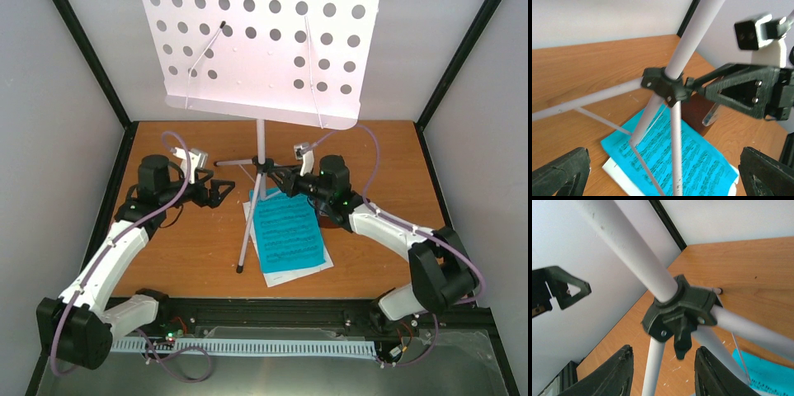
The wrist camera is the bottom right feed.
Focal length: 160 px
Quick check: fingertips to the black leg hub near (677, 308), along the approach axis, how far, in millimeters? roughly 24 mm
